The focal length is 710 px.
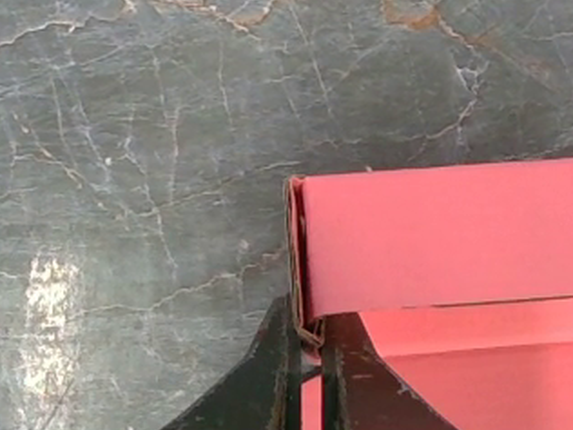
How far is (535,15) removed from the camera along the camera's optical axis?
7.92 inches

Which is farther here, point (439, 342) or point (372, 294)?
point (439, 342)

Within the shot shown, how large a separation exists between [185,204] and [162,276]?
2.0cm

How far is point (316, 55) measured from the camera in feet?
0.64

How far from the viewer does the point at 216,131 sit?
0.19 m

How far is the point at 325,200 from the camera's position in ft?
0.37

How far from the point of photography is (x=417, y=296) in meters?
0.11

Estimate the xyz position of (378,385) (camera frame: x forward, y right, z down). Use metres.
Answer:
(0.098, 0.013, 0.024)

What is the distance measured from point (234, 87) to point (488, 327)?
9.2 cm

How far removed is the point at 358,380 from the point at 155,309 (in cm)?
9.6

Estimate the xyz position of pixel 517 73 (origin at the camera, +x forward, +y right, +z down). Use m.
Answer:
(0.199, 0.066, -0.040)

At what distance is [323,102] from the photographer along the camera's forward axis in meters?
0.19

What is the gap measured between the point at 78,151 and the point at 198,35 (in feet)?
0.14

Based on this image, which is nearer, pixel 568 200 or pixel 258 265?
pixel 568 200

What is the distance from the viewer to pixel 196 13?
0.629 feet

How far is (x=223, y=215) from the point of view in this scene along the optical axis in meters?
0.19

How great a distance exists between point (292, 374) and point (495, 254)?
0.118ft

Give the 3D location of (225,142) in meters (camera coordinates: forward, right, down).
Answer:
(0.190, -0.016, -0.019)

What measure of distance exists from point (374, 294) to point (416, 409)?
0.073 feet

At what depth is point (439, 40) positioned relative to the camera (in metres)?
0.20
